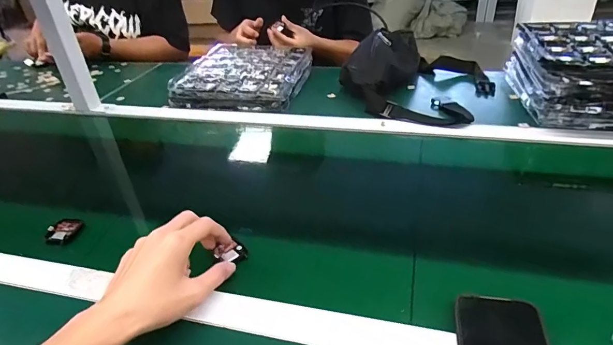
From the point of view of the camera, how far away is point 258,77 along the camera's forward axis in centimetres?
88.6

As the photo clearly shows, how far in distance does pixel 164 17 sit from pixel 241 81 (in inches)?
22.18

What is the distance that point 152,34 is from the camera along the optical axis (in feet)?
4.152

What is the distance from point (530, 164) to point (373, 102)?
12.32 inches

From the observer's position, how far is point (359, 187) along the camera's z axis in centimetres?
133.3

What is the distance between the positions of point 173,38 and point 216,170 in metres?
0.659

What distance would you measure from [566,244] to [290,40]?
1.133 metres

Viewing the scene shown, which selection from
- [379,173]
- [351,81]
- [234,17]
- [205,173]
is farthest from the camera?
[205,173]

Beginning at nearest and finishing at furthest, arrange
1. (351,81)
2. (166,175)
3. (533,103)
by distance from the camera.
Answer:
(533,103) → (351,81) → (166,175)

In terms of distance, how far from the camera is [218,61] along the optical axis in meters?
0.972

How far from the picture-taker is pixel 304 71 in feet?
3.156

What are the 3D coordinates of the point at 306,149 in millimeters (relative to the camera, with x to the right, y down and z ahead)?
(-1, -70, 1273)

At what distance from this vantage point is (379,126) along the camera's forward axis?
760 millimetres

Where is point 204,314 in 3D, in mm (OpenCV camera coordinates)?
(-103, 144, 414)

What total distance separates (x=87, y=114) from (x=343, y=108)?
0.552 meters

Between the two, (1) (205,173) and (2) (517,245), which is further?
(1) (205,173)

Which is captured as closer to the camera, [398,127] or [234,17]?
[398,127]

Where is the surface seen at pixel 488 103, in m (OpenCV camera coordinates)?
(0.379, -0.144, 0.850)

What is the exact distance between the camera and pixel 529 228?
4.595ft

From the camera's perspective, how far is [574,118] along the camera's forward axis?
69.1 centimetres

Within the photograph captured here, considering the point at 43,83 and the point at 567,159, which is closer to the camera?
the point at 567,159

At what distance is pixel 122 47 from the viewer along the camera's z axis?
118.7 cm

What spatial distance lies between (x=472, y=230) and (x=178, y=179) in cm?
112.4
